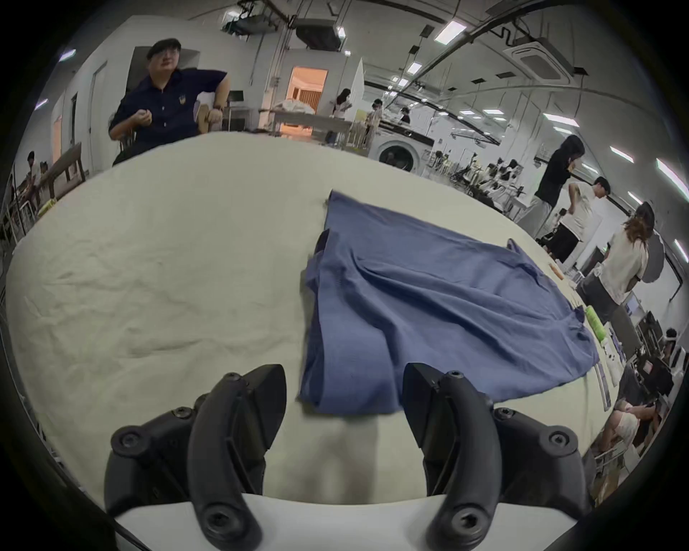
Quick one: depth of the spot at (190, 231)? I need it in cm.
19.5 centimetres or so.

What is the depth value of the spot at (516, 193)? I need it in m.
About 3.587 metres.

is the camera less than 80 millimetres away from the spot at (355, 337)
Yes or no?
no

